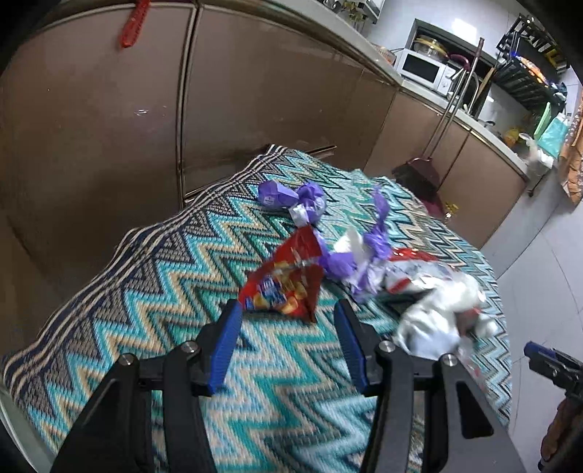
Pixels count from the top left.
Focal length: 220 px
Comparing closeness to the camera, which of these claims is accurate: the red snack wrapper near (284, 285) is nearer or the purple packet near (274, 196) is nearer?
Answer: the red snack wrapper is nearer
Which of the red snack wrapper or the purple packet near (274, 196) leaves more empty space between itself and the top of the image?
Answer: the red snack wrapper
